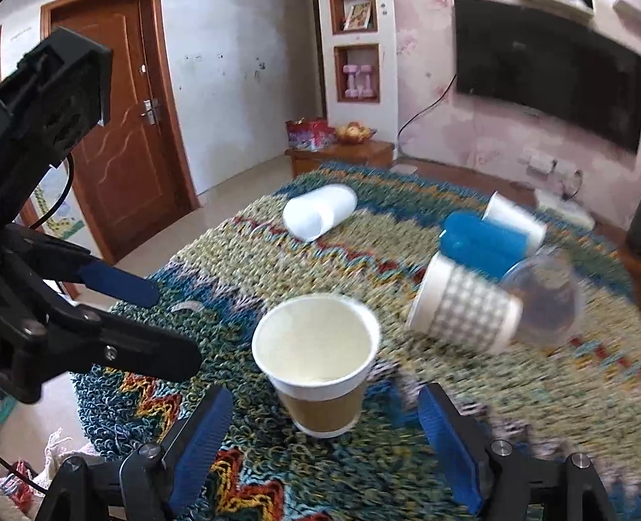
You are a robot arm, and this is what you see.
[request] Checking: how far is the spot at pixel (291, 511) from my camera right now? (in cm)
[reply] around 15 cm
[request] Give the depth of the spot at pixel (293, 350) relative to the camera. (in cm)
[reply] around 18 cm
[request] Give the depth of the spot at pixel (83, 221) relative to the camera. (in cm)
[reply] around 166 cm
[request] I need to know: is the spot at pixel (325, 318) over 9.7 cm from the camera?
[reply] yes
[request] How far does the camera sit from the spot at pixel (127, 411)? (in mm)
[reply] around 210 mm
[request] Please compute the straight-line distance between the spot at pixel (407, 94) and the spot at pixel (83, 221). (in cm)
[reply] around 239 cm
